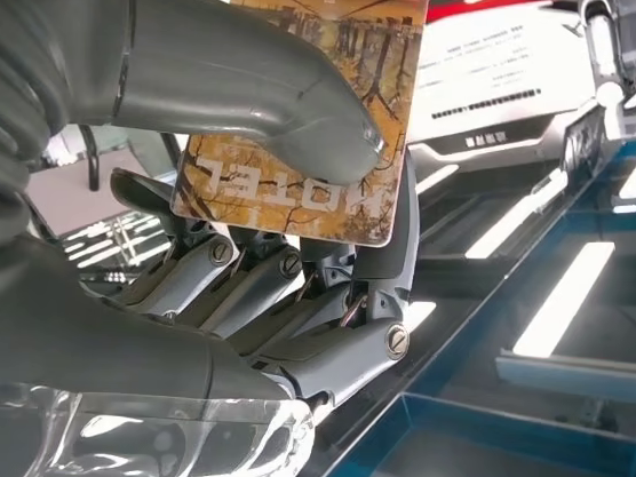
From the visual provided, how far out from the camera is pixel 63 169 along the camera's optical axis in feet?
4.53

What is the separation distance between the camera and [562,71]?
18.239 feet

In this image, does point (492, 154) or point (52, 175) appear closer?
point (52, 175)

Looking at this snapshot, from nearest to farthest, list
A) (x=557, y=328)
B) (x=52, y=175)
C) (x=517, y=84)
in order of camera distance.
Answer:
(x=52, y=175) < (x=557, y=328) < (x=517, y=84)

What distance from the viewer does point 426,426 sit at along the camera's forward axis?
234.3 centimetres

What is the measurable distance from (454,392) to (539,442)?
55.2 cm

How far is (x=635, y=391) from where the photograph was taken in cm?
193.5

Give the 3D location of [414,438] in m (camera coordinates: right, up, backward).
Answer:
(0.461, -0.944, -2.295)

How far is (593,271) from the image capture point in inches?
116.23

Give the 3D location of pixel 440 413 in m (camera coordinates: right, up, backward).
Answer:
(0.581, -0.820, -2.267)

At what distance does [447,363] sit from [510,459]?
648 millimetres

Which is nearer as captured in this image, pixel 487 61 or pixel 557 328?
pixel 557 328

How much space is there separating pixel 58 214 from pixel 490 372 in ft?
6.95

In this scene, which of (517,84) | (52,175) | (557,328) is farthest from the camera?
(517,84)

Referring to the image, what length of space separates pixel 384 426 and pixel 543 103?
16.377ft

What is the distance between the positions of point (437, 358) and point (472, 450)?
52.1 cm

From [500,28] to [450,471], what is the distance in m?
5.43

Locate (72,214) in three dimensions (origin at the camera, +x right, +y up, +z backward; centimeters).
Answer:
(-62.4, 6.2, -132.5)

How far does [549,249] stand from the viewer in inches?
133.67

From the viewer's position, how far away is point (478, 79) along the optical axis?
241.47 inches

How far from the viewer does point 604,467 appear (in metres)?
1.80

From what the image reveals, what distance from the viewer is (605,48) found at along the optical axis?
1.56m
